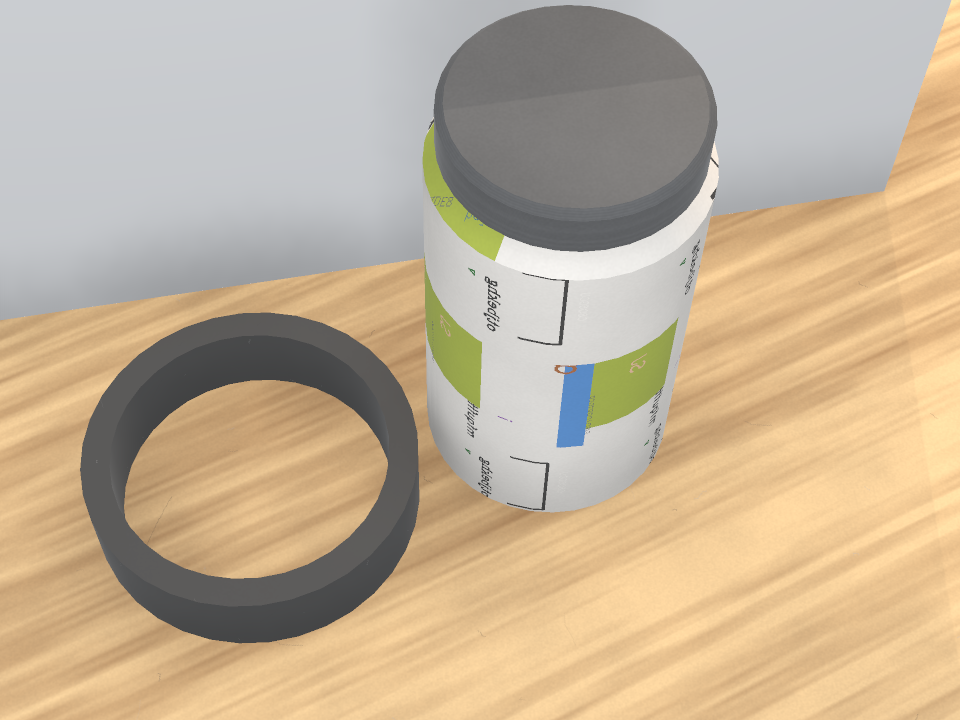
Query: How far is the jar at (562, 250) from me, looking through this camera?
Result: Estimated at 37 centimetres.
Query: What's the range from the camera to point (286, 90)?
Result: It's 45 centimetres away.
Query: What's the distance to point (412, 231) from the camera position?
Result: 51 centimetres.
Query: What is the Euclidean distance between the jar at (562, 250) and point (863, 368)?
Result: Looks like 17 centimetres.
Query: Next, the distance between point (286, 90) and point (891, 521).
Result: About 21 centimetres.
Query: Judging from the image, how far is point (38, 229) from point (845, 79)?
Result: Around 24 centimetres.
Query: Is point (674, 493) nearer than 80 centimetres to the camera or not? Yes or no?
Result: Yes.
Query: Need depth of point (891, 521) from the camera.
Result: 48 centimetres or so.
